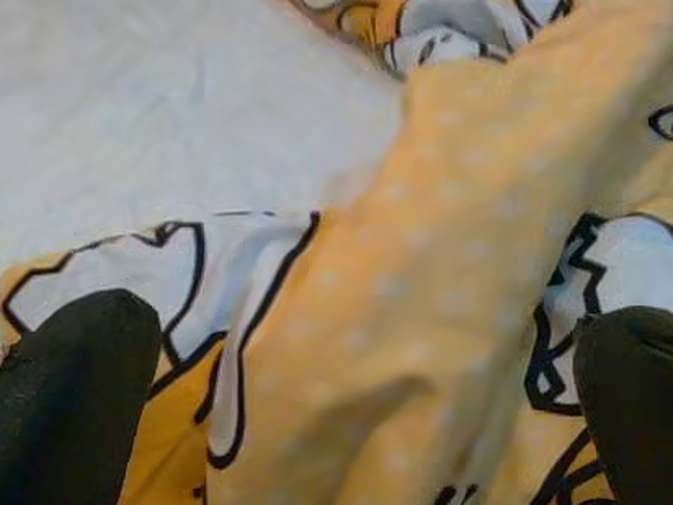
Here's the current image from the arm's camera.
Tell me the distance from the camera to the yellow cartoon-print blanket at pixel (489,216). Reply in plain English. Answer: The yellow cartoon-print blanket at pixel (489,216) sits 0.303 m from the camera.
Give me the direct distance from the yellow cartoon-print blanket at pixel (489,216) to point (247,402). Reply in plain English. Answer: The segment joining the yellow cartoon-print blanket at pixel (489,216) and point (247,402) has a length of 0.134 m.
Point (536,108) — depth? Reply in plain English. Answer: Relative to the camera, point (536,108) sits at a depth of 0.348 m.
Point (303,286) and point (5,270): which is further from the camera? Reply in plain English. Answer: Given point (303,286) and point (5,270), the farther one from the lens is point (5,270).
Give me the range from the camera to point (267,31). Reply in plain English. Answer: Point (267,31) is at a depth of 0.704 m.
